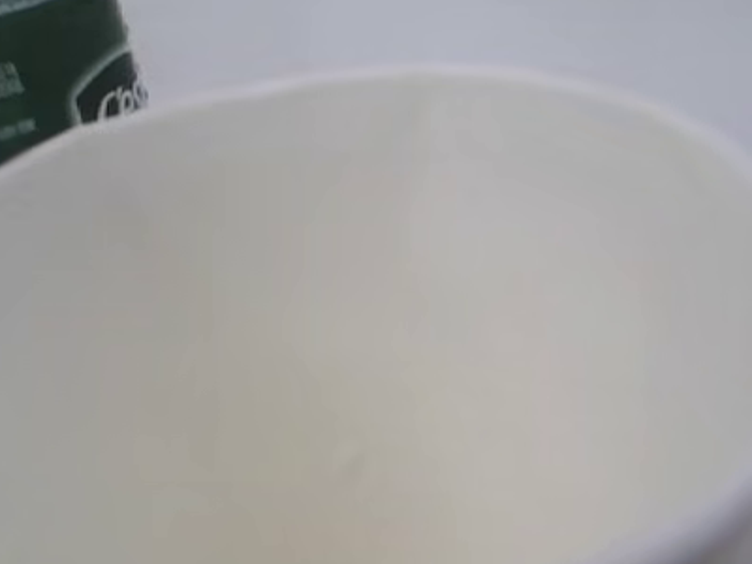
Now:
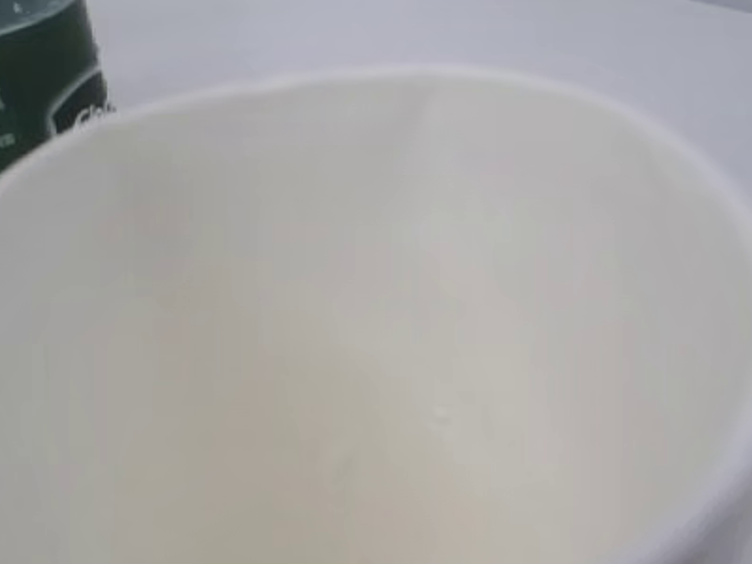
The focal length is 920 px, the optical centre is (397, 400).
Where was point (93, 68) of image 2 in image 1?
[120, 48]
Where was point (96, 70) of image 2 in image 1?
[124, 50]
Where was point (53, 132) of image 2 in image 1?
[77, 116]
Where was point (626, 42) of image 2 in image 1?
[699, 14]
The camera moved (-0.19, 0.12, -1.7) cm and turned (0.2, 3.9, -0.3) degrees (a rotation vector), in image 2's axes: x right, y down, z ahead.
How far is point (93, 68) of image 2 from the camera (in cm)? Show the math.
In image 1: (120, 48)
Lens distortion: small
Corrected for the turn = (120, 48) rotated by (-0.2, -3.9, 0.3) degrees = (52, 42)
Shift in x = 52 - 93 = -41 px
Pixels from centre = 52 - 397 = -345 px
Depth = (focal length * move right - pixels from centre * move ahead) / shift = (920 * (-0.19) - (-345) * (-1.7)) / (-41) = (-174.8 - 586.5) / (-41) = -761.3 / (-41) = 18.6 cm
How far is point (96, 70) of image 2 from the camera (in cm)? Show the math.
In image 1: (124, 50)
Lens distortion: small
Corrected for the turn = (124, 50) rotated by (-0.2, -3.9, 0.3) degrees = (57, 44)
Shift in x = 57 - 96 = -39 px
Pixels from centre = 57 - 397 = -340 px
Depth = (focal length * move right - pixels from centre * move ahead) / shift = (920 * (-0.19) - (-340) * (-1.7)) / (-39) = (-174.8 - 578) / (-39) = -752.8 / (-39) = 19.3 cm
